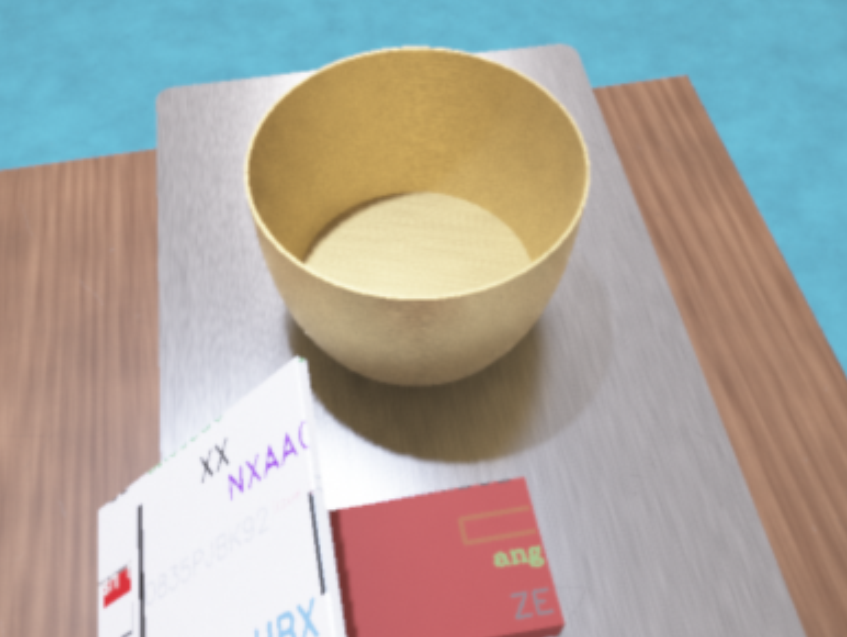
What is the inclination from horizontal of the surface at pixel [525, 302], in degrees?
around 87 degrees
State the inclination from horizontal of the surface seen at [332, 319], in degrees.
around 86 degrees
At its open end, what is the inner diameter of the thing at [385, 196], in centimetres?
around 12.5 cm
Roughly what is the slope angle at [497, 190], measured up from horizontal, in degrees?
around 73 degrees
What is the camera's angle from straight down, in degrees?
around 35 degrees
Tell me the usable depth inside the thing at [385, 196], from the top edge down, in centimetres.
around 7.3 cm
